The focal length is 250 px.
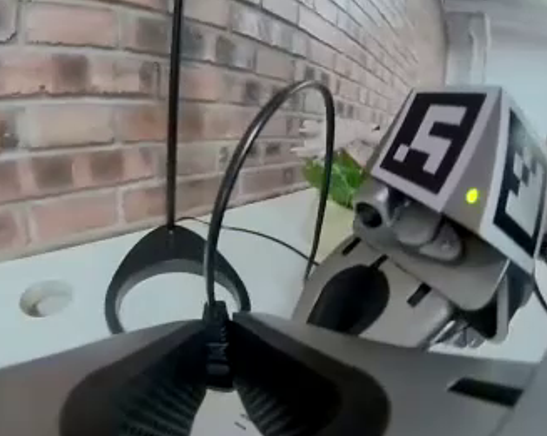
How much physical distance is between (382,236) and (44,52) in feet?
1.14

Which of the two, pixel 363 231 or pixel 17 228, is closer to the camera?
pixel 363 231

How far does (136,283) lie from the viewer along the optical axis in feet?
0.78

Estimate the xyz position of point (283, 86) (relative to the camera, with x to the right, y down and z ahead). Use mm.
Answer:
(29, -263, 471)

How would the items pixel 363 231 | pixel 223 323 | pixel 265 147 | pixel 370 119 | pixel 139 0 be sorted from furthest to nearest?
pixel 370 119 > pixel 265 147 > pixel 139 0 > pixel 363 231 > pixel 223 323

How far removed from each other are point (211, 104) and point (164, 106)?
83 mm

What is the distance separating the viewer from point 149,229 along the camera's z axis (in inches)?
13.64

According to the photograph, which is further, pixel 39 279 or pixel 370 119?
pixel 370 119

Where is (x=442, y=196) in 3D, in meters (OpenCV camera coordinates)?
(0.071, -0.008, 0.101)

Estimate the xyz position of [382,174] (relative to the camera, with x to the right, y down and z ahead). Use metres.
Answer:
(0.061, -0.023, 0.140)

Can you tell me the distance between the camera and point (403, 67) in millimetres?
1105

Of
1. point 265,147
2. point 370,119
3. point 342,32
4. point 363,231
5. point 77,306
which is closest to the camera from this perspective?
point 363,231

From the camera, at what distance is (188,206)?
1.299 ft

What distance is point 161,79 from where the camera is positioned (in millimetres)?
279

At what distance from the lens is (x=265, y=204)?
51.9 cm

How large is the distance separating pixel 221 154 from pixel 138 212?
171 mm

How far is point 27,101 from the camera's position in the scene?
16.5cm

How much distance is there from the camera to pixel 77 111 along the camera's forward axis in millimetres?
213

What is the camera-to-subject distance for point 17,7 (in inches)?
4.52

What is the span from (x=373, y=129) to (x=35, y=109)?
0.42 meters

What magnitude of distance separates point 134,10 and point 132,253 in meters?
0.30

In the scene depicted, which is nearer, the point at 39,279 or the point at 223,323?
the point at 223,323

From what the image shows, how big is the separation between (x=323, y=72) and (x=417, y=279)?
1.934ft
